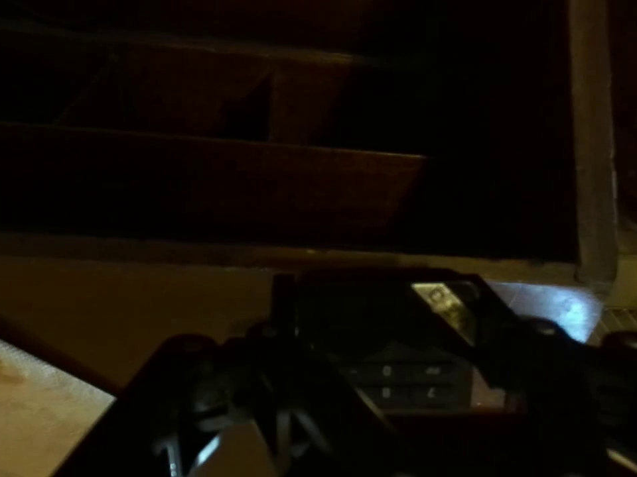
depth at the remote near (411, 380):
5.5 in.
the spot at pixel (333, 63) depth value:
15.0 in.
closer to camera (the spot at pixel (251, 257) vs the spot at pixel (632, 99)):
The spot at pixel (251, 257).
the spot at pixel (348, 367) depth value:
5.4 in.
